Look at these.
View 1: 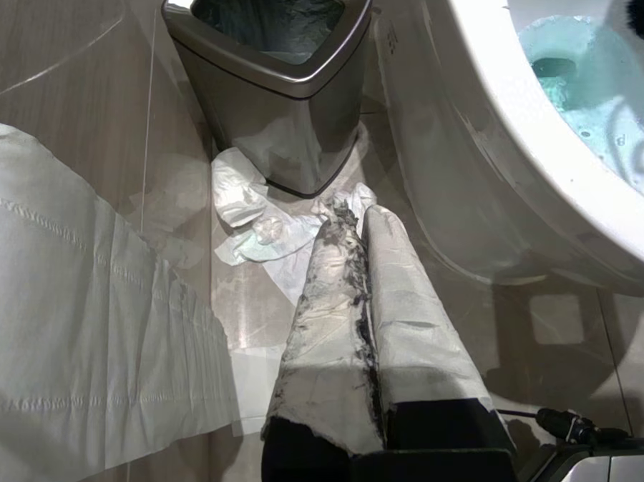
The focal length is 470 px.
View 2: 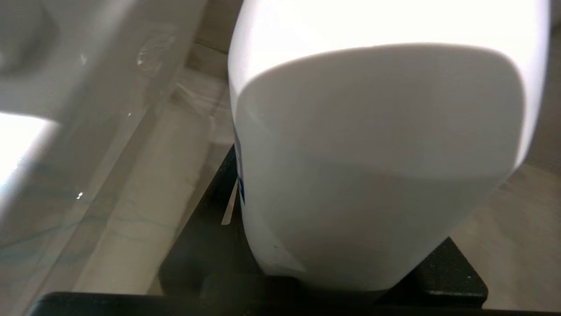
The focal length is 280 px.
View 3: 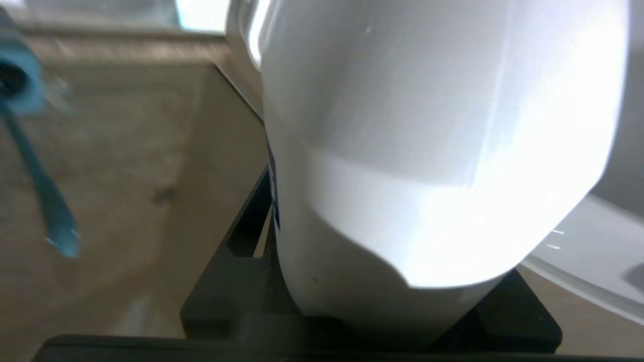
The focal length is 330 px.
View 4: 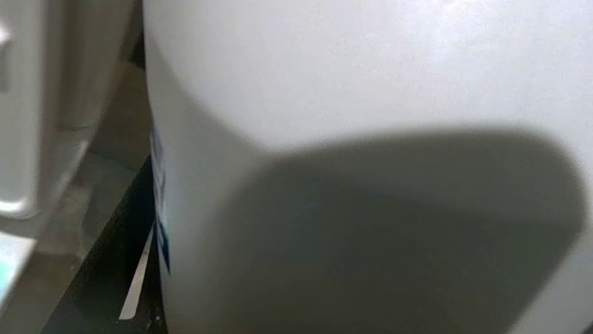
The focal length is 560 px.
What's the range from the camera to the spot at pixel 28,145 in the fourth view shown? 276 mm
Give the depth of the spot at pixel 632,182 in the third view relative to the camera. 185 mm
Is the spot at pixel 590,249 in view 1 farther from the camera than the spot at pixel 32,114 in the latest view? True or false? True
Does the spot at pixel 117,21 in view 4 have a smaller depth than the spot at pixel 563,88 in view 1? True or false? True
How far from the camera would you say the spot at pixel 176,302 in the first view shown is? 293 mm
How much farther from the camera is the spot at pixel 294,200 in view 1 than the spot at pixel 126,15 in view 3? 573 mm
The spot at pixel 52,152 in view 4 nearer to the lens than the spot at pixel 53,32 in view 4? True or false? False
